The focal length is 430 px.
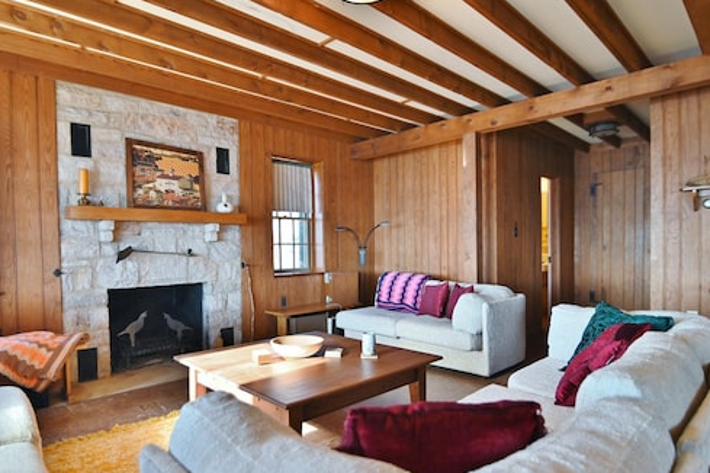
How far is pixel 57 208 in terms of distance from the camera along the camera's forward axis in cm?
336

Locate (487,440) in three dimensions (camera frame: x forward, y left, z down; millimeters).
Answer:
(867, -266, 415)

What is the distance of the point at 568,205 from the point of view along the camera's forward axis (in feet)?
21.3

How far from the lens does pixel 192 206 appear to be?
4.15 metres

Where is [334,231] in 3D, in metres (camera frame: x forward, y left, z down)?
(5.46, 0.27, -0.06)

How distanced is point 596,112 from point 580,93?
1.35 m

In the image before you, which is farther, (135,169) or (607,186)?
(607,186)

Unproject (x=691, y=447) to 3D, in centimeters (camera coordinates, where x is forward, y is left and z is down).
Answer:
(90, -69, 44)

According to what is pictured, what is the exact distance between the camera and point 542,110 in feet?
13.5

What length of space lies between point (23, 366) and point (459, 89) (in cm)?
396

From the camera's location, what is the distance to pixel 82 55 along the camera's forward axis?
3267 millimetres

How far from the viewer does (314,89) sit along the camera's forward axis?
3839mm

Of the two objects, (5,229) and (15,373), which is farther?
(5,229)

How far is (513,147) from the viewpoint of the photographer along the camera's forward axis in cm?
523

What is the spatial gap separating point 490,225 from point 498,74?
1.75 m

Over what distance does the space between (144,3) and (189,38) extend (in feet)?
1.42

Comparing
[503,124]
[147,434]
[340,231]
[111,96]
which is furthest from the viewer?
[340,231]

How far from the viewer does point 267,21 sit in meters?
2.87

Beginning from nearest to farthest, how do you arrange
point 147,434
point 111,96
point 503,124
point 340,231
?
point 147,434
point 111,96
point 503,124
point 340,231

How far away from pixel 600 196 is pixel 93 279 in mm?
6530

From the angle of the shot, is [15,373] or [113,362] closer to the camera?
[15,373]

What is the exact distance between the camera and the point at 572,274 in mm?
6604

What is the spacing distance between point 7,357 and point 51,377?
0.29m
